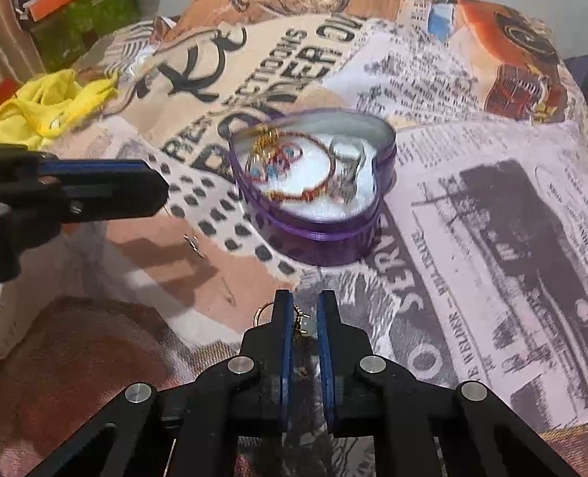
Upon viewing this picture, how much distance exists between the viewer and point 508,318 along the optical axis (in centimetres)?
13.1

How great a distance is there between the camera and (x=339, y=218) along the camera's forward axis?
0.14 metres

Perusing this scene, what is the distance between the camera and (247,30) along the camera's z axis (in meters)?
0.30

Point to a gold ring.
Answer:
(265, 309)

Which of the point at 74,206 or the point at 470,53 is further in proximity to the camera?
the point at 470,53

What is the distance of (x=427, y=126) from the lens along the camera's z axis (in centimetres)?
22.8

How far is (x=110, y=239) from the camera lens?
0.15 m

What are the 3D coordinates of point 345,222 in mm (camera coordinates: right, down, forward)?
(22, -7, 142)

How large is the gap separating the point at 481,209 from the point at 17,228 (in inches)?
8.47

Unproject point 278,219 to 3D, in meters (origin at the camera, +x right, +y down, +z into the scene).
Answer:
(-0.007, -0.009, 0.153)

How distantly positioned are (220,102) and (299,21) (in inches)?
5.97

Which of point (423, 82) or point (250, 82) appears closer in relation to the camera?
point (423, 82)

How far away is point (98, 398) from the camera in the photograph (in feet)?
0.37

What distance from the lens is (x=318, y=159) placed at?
190 millimetres

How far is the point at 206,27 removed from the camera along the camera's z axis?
453mm

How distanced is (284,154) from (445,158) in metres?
0.11

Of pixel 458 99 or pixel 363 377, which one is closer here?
pixel 363 377

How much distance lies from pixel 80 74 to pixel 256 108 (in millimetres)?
948
